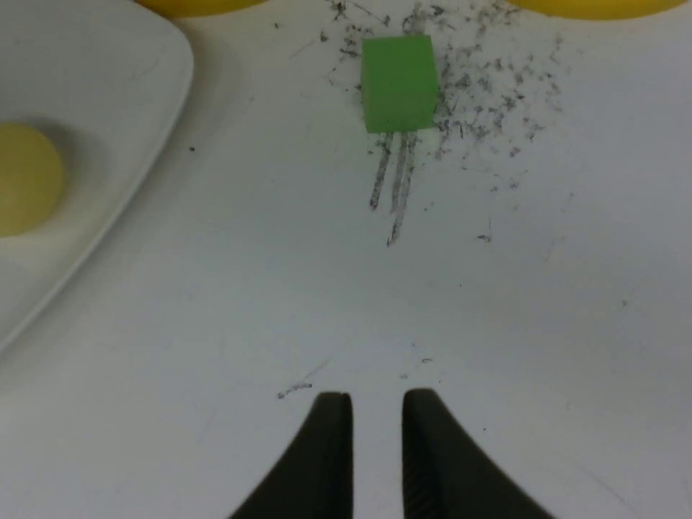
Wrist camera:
[request] How much distance separates the camera from the white tablecloth seen at (522, 303)?
[reply] 0.313 m
[request] Estimate the camera's range to the surface at (609, 406).
[reply] 0.295 m
[request] Work out how far the surface at (350, 129) is from the camera's viewpoint.
[reply] 0.347 m
[request] Distance of the plate seen at (110, 172) from the lens?
[reply] 0.332 m
[request] What depth would a depth sensor at the camera report for the surface at (635, 71)?
[reply] 0.362 m
[request] I'm checking: the surface at (456, 166) further than 0.2 m from the camera?
[reply] Yes
[request] The surface at (527, 485) is how far from the camera?
[reply] 0.282 m
